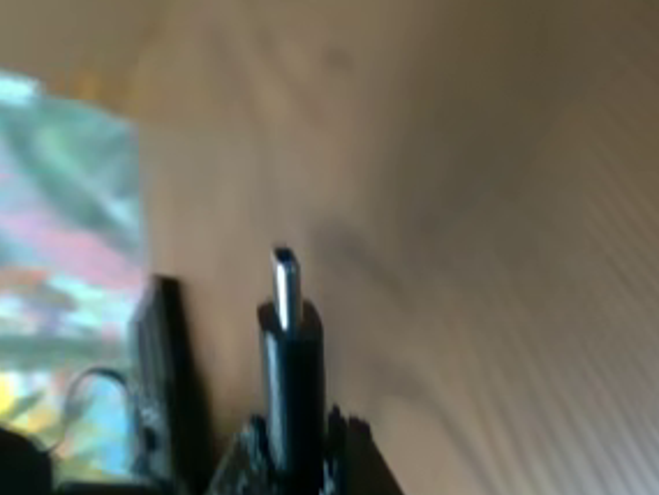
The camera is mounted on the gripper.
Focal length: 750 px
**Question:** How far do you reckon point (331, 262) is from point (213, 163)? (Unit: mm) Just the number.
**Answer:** 213

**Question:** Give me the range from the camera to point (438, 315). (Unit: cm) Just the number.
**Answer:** 31.0

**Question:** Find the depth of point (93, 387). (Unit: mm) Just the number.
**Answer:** 1173

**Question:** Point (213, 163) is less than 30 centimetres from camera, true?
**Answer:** No.

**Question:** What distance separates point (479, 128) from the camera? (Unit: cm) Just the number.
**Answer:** 30.8

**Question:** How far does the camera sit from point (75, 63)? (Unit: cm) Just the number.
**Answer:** 82.6

